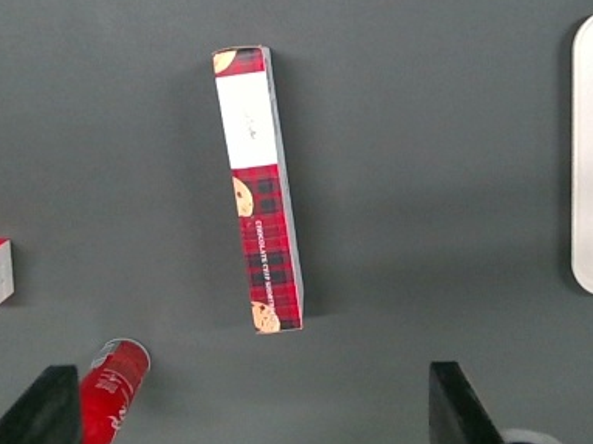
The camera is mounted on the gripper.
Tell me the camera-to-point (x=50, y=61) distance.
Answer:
0.524 m
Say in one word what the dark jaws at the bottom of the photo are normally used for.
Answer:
Gripping
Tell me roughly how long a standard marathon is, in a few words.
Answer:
About 42 kilometres
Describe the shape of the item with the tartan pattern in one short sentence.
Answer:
It is a long, narrow rectangular box.
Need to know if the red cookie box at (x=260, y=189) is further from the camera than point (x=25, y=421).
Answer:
Yes
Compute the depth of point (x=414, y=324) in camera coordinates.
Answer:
0.585 m
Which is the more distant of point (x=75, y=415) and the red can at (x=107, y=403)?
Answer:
The red can at (x=107, y=403)
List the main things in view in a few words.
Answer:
Cookie box, red can, white objects at the edges, gripper fingers
